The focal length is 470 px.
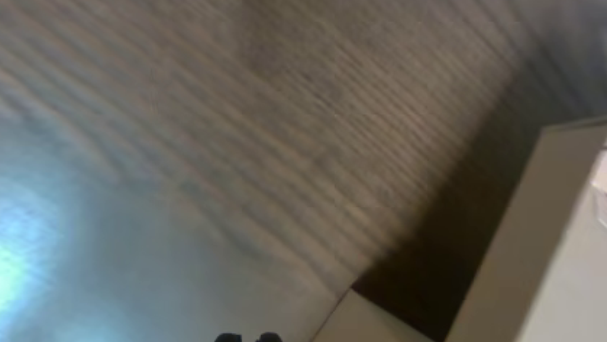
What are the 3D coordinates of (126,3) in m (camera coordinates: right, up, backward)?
(-0.093, 0.088, -0.240)

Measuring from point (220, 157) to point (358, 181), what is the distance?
8.9cm

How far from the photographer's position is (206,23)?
255 millimetres

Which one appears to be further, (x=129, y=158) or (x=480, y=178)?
(x=480, y=178)

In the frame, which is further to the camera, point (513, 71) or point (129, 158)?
point (513, 71)

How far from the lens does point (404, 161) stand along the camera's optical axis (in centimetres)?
31.1

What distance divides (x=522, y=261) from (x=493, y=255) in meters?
0.017

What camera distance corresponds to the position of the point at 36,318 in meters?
0.254

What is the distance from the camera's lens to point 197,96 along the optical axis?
261 millimetres

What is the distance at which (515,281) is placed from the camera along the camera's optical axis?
21.9 cm

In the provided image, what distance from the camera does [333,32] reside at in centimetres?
28.0

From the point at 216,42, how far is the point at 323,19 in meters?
0.064

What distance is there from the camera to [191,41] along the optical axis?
0.834 ft

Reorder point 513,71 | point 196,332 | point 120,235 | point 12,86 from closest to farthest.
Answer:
1. point 12,86
2. point 120,235
3. point 196,332
4. point 513,71

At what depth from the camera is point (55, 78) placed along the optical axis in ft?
0.770

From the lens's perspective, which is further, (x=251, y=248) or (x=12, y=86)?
(x=251, y=248)

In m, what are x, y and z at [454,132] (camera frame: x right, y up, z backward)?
(0.095, 0.024, -0.318)

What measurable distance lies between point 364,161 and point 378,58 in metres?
0.062

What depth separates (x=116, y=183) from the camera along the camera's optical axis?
25.5 centimetres

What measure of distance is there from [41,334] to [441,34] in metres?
0.301

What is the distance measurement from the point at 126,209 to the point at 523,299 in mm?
203

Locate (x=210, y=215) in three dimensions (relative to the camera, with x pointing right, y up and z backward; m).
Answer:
(-0.056, -0.026, -0.276)

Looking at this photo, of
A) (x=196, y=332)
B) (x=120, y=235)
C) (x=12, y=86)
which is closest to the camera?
(x=12, y=86)
